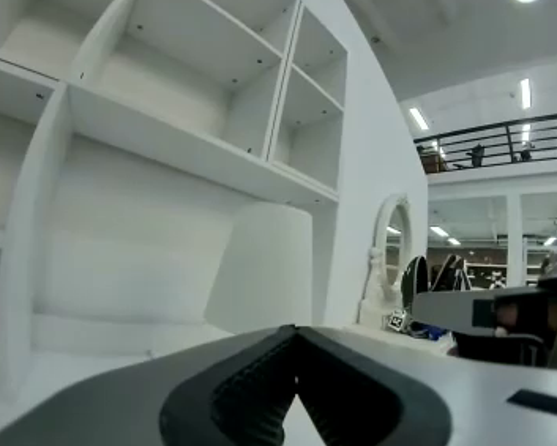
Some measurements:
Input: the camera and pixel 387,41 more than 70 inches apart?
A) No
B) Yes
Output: B
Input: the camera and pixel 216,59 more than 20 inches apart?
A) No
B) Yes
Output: B
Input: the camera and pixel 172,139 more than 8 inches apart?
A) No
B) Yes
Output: B
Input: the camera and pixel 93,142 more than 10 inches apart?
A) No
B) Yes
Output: B
